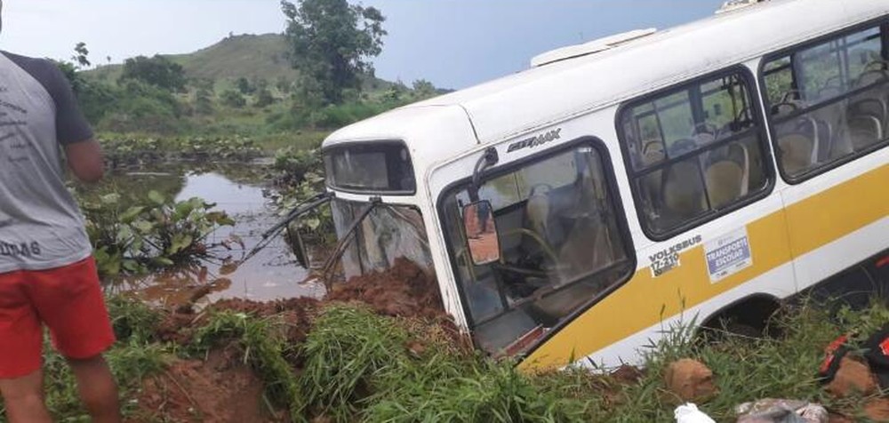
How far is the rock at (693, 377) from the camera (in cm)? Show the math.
Opposite edges: (664, 379), (713, 379)
Physical size: about 21.3 cm
Size in pixels = 713 - 664 = 49 px
Focal length: about 810 px
Depth = focal length * physical size / size in pixels = 810 * 21.3 / 49 = 352.1 cm
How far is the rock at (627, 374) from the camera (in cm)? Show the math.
Opposite edges: (612, 372), (641, 376)
Physical size: about 14.8 cm
Size in pixels = sqrt((641 - 612)^2 + (376 - 372)^2) = 29 px
Depth = focal length * physical size / size in pixels = 810 * 14.8 / 29 = 413.4 cm
